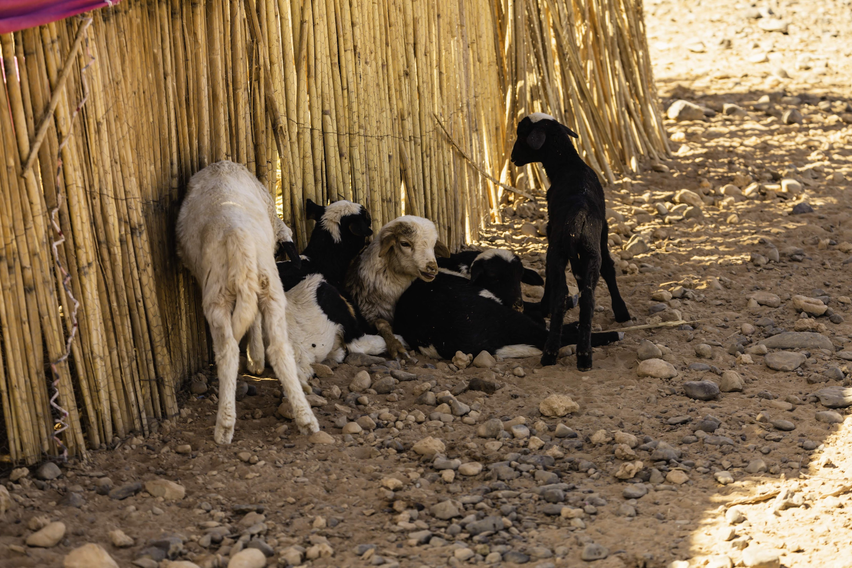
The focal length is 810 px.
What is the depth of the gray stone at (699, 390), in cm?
449.2
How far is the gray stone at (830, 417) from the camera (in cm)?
412.1
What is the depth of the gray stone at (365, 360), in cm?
509.8
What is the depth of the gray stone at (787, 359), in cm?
482.4
